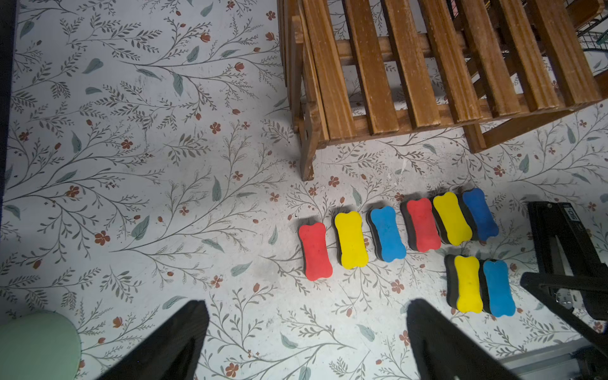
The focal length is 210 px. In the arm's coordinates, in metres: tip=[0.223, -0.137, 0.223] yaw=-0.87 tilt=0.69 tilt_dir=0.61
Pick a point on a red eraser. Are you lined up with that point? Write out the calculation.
Red eraser: pixel (317, 265)
Spot straight below the gripper: (292, 262)
Offset right in the picture ≈ 0.034 m
Offset up in the picture ≈ -0.002 m
Picture right, in the arm's axes = (cos(yaw), sin(yaw)) = (cos(-0.87), sin(-0.87)) = (0.645, -0.764)
Picture up, in the arm's axes = (-sin(yaw), cos(yaw)) = (0.764, 0.645)
Move = offset right × picture right + offset up × picture up = 0.034 × (0.645, -0.764) + (-0.002) × (0.764, 0.645) = (0.020, -0.027) m
New position = tip + move = (0.223, -0.137) + (0.020, -0.027) = (0.243, -0.164) m
Length of the move = √(0.020² + (-0.027)²) = 0.034 m
Lined up (within 0.02 m)? 0.034 ≥ 0.02, so no
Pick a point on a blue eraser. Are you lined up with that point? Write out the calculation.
Blue eraser: pixel (473, 197)
Spot straight below the gripper: (292, 262)
Offset right in the picture ≈ 0.267 m
Offset up in the picture ≈ 0.086 m
Picture right, in the arm's axes = (cos(yaw), sin(yaw)) = (cos(-0.87), sin(-0.87)) = (0.645, -0.764)
Picture up, in the arm's axes = (-sin(yaw), cos(yaw)) = (0.764, 0.645)
Move = offset right × picture right + offset up × picture up = 0.267 × (0.645, -0.764) + 0.086 × (0.764, 0.645) = (0.238, -0.149) m
New position = tip + move = (0.223, -0.137) + (0.238, -0.149) = (0.461, -0.286) m
Length of the move = √(0.238² + (-0.149)²) = 0.281 m
Lined up (within 0.02 m)? 0.281 ≥ 0.02, so no
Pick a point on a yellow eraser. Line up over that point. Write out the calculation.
Yellow eraser: pixel (347, 222)
Spot straight below the gripper: (292, 262)
Offset right in the picture ≈ 0.075 m
Offset up in the picture ≈ 0.052 m
Picture right, in the arm's axes = (cos(yaw), sin(yaw)) = (cos(-0.87), sin(-0.87)) = (0.645, -0.764)
Picture up, in the arm's axes = (-sin(yaw), cos(yaw)) = (0.764, 0.645)
Move = offset right × picture right + offset up × picture up = 0.075 × (0.645, -0.764) + 0.052 × (0.764, 0.645) = (0.088, -0.024) m
New position = tip + move = (0.223, -0.137) + (0.088, -0.024) = (0.311, -0.161) m
Length of the move = √(0.088² + (-0.024)²) = 0.091 m
Lined up before the move (within 0.02 m)? 0.091 ≥ 0.02, so no
